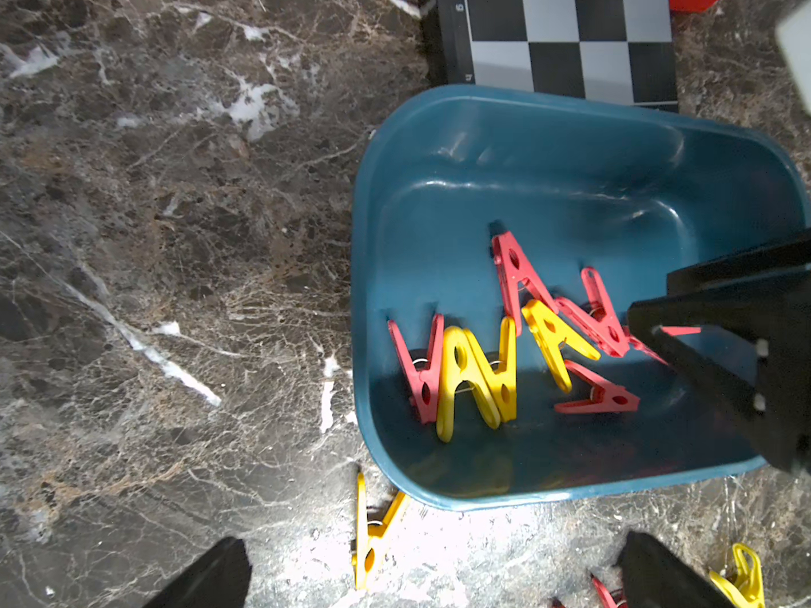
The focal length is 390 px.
Suppose the image is a map with north at the bottom. Is the red clothespin at (422, 380) north of the yellow clothespin at (742, 589)?
no
If the yellow clothespin at (742, 589) and the red clothespin at (422, 380) traded places in a tray, with the yellow clothespin at (742, 589) moving to where the red clothespin at (422, 380) is, which way in the image would the yellow clothespin at (742, 589) move, right or left?
left
Tracing a straight line with your finger from the yellow clothespin at (742, 589) toward the red clothespin at (422, 380), do you move left or right?
left
